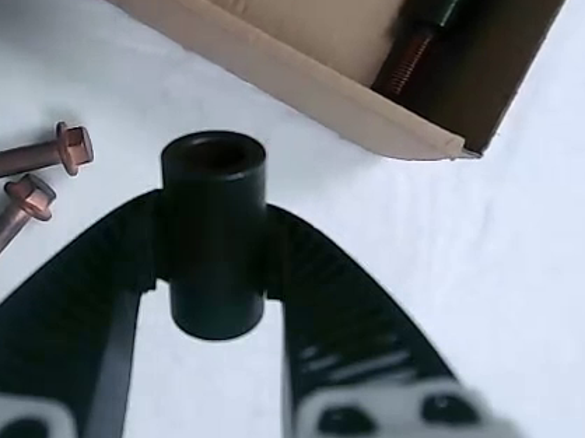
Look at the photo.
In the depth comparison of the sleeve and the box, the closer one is the sleeve.
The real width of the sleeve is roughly 19 millimetres.
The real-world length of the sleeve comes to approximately 44 millimetres.
